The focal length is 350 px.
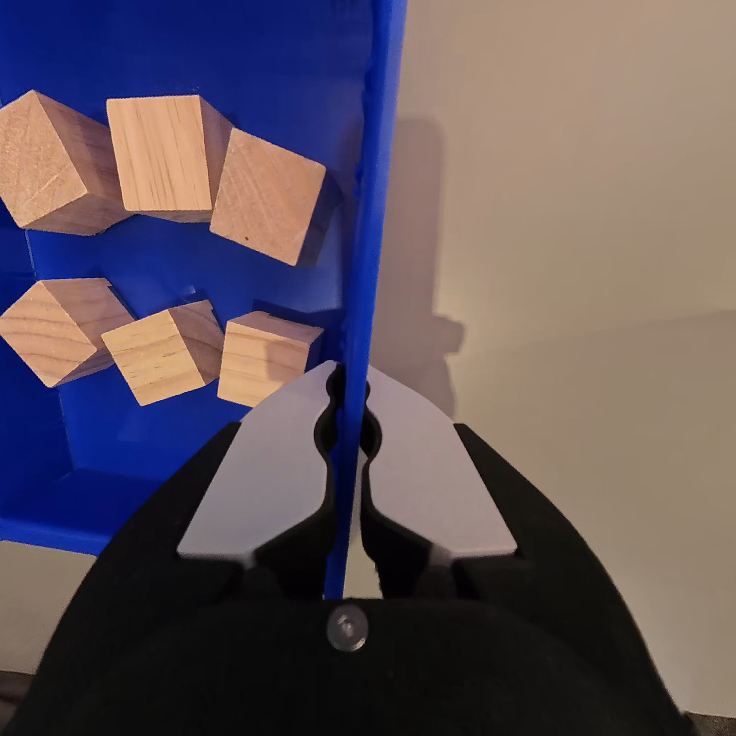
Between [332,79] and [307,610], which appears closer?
[307,610]

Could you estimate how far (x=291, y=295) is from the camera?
0.186 metres

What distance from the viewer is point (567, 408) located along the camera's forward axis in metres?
0.197

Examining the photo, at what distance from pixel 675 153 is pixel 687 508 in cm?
19.0

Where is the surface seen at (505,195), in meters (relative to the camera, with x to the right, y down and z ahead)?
(0.064, -0.080, 0.172)

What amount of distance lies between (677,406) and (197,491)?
23.6cm

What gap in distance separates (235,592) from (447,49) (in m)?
0.210

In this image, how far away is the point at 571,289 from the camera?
181 millimetres

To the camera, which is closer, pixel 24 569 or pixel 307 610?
pixel 307 610

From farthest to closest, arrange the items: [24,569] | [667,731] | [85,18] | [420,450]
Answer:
[24,569]
[85,18]
[420,450]
[667,731]

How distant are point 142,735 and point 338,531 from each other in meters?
0.081

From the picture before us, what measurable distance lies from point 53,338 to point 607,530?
32.5cm

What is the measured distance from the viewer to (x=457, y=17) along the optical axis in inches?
6.11

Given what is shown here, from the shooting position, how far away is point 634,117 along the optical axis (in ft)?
0.528

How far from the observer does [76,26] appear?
0.524ft

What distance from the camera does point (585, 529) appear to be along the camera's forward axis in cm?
21.8

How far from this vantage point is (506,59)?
0.519ft

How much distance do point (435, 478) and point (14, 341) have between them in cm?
20.9

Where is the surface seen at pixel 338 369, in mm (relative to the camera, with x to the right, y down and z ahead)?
(-11, 1, 121)

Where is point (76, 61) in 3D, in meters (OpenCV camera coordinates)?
(-0.136, -0.141, 0.163)

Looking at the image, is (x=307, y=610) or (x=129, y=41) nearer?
(x=307, y=610)

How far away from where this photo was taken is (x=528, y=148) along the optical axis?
0.166 metres

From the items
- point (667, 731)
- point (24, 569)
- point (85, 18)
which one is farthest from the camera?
point (24, 569)
